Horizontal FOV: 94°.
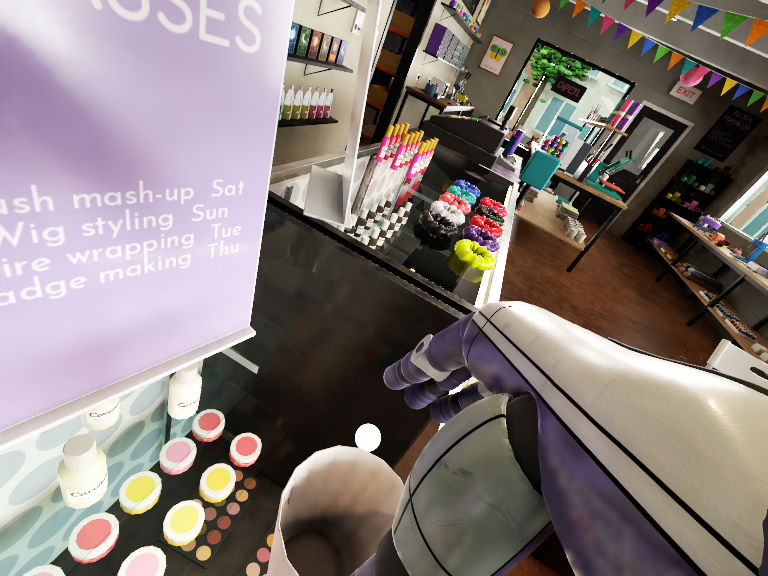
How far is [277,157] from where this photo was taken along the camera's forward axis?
9.089 ft

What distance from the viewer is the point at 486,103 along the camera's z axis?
6.764 metres

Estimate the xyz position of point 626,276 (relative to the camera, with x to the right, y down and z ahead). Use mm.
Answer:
(3277, -155, 4846)

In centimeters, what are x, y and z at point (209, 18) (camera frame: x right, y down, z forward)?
(-9.5, -14.6, 19.5)

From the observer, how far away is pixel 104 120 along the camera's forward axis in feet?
0.595

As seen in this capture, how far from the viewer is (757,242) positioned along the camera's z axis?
13.701ft

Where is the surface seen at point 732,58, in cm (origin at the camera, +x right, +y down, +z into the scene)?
(457.2, -301.1, 470.4)

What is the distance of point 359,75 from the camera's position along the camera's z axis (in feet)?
2.042

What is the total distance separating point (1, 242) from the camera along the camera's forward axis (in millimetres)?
174

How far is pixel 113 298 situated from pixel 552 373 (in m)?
0.264

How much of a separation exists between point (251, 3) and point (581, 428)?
26.3 cm

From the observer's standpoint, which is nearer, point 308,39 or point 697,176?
point 308,39

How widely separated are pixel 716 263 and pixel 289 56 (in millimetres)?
6245

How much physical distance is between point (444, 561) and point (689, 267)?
6.259 meters

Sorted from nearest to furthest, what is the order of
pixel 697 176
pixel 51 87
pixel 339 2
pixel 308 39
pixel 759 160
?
1. pixel 51 87
2. pixel 308 39
3. pixel 339 2
4. pixel 759 160
5. pixel 697 176

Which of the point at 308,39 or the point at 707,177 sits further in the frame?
the point at 707,177

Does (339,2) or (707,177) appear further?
(707,177)

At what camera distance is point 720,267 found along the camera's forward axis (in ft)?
16.171

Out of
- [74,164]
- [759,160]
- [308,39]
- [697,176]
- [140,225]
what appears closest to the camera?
[74,164]

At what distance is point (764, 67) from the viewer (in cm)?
463.6

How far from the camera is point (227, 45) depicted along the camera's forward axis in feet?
0.685

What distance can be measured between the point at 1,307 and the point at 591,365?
268 millimetres

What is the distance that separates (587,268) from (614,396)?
504.1 centimetres
